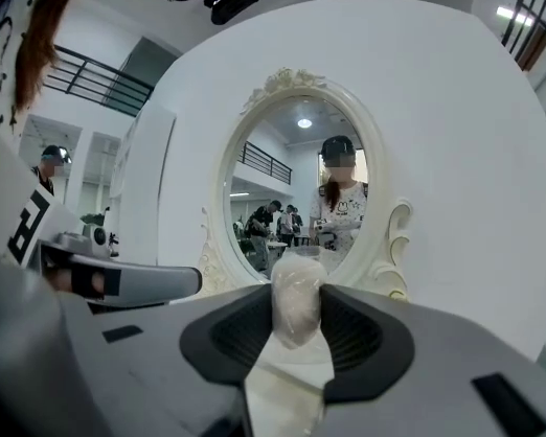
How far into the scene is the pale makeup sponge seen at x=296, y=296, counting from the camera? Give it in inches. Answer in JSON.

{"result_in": 4}

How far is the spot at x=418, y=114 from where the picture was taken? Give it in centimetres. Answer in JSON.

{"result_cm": 22}

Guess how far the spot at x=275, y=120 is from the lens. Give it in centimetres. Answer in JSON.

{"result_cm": 45}

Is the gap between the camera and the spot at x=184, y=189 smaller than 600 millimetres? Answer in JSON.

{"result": false}

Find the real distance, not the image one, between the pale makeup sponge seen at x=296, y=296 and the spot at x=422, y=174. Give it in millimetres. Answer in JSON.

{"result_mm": 333}

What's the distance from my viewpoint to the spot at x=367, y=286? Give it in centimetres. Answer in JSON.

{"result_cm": 27}

